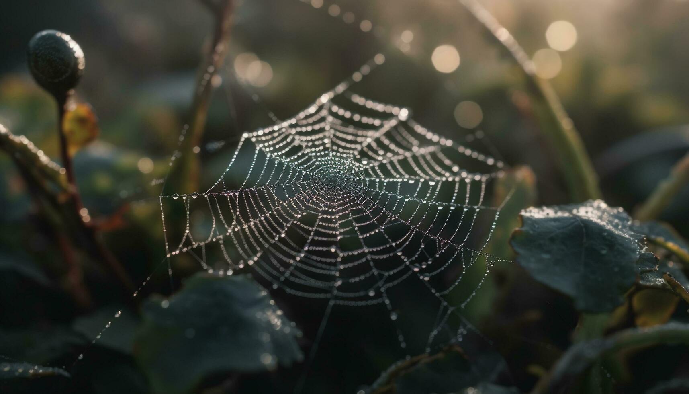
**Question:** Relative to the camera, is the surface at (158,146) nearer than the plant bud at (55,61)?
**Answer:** No

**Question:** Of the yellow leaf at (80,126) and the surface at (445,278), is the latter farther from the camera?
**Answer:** Yes

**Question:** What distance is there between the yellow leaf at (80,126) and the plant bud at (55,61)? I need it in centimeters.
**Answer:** Just about 3 cm.

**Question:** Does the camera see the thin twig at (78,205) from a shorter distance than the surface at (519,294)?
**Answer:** Yes

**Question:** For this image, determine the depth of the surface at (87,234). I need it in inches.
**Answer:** It's roughly 9 in from the lens.

